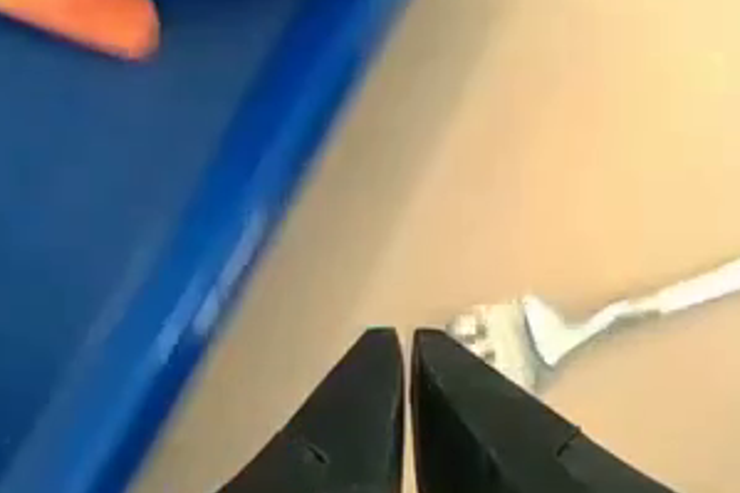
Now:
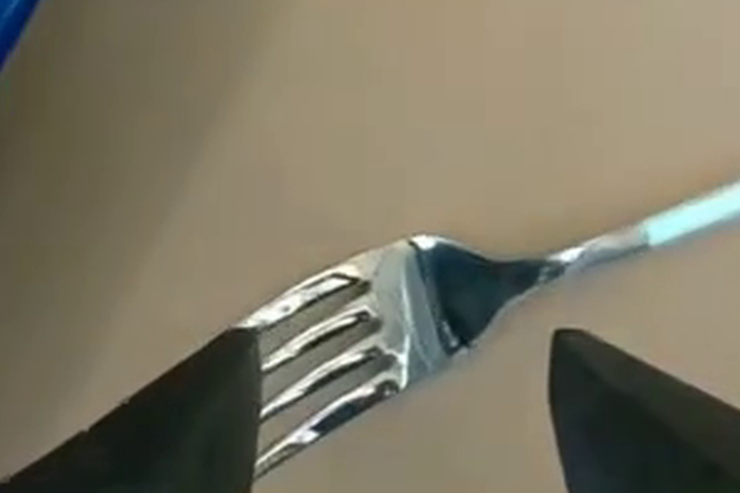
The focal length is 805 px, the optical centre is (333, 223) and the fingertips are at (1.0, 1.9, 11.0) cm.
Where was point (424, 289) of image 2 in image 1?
[523, 335]
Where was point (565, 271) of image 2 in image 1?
[609, 326]
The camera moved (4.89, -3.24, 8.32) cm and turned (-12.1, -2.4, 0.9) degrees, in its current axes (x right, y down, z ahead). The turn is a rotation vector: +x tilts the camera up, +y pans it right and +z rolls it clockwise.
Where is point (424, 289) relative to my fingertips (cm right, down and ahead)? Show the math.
Match in image 1: (523, 335)
Lens distortion: small
Without the rotation = (523, 335) rotated by (12.1, 2.4, -0.9) degrees = (558, 161)
Disparity in x = 558 − 424 = 134 px
Pixels from centre = 558 − 333 = 225 px
Depth = (focal length × move right − pixels from centre × move ahead) / disparity = (805 × 4.89 − 225 × 8.32) / 134 = (3936.45 − 1872) / 134 = 2064.45 / 134 = 15.4 cm
Right of the camera = (x − centre x) × depth / focal length = (424 − 333) × 15.4 / 805 = 1.7 cm
Down from the camera = (y − centre y) × depth / focal length = (289 − 223) × 15.4 / 805 = 1.3 cm
Offset = (right, down, depth) − fingertips = (1.7, 1.3, 15.4) − (1.0, 1.9, 11.0) = (0.7, -0.6, 4.4) cm
Between the fingers? no
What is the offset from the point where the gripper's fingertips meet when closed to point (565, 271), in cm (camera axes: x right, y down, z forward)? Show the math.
Match in image 1: (609, 326)
Lens distortion: small
Without the rotation = (609, 326) rotated by (12.1, 2.4, -0.9) degrees = (646, 151)
Disparity in y = 151 − 271 = -120 px
Pixels from centre = 151 − 223 = -72 px
Depth = (focal length × move down − pixels from centre × move ahead) / disparity = (805 × (-3.24) − (-72) × 8.32) / (-120) = (-2608.2 − (-599.04)) / (-120) = -2009.16 / (-120) = 16.7 cm
Right of the camera = (x − centre x) × depth / focal length = (565 − 333) × 16.7 / 805 = 4.8 cm
Down from the camera = (y − centre y) × depth / focal length = (271 − 223) × 16.7 / 805 = 1.0 cm
Offset = (right, down, depth) − fingertips = (4.8, 1.0, 16.7) − (1.0, 1.9, 11.0) = (3.8, -0.9, 5.7) cm
Between the fingers? no
